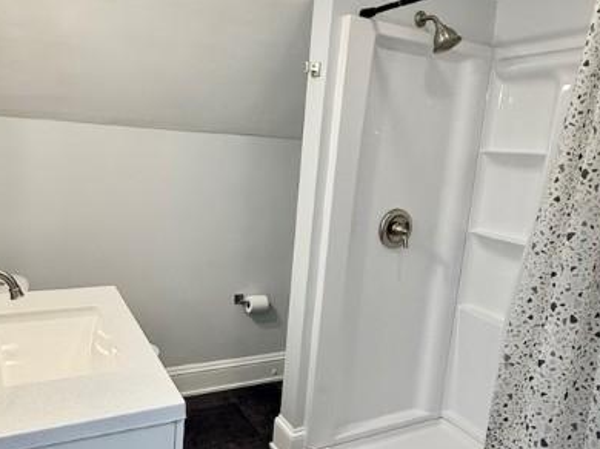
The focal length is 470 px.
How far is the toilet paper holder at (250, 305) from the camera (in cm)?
271.9
